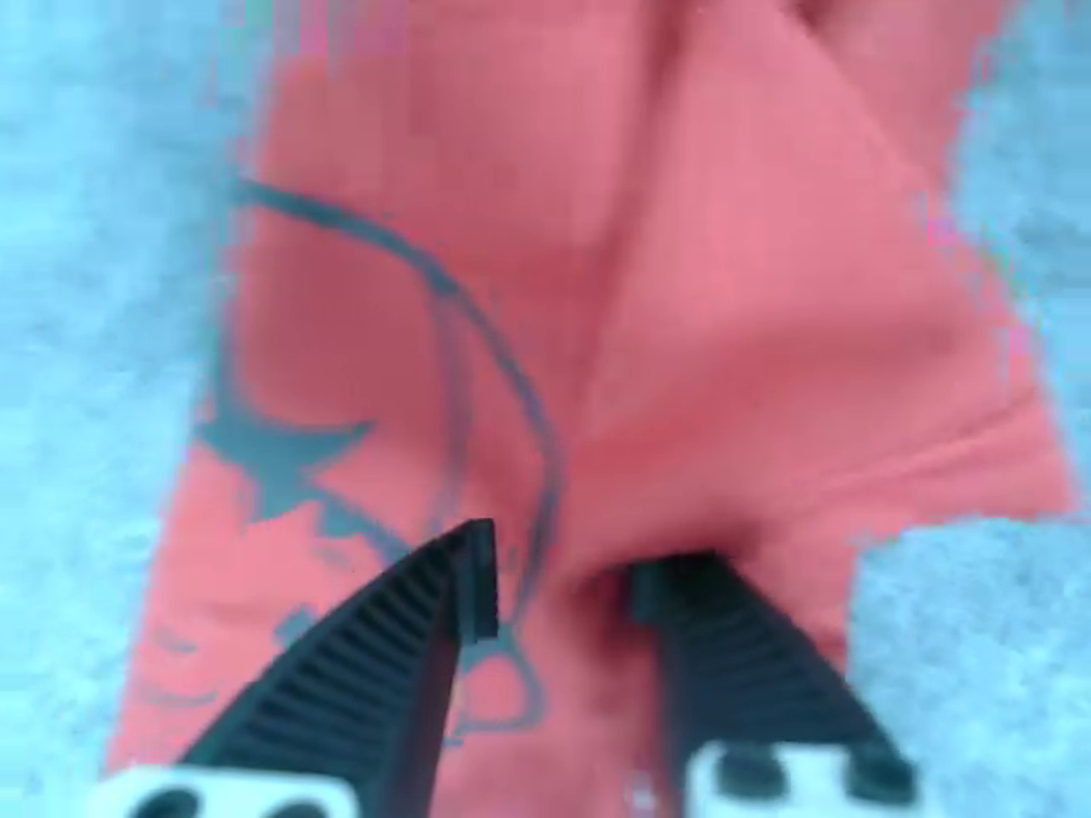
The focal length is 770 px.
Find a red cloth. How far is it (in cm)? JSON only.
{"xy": [767, 341], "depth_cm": 12.1}
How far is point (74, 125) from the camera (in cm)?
14.7
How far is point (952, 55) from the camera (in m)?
0.12
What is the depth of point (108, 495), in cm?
16.5
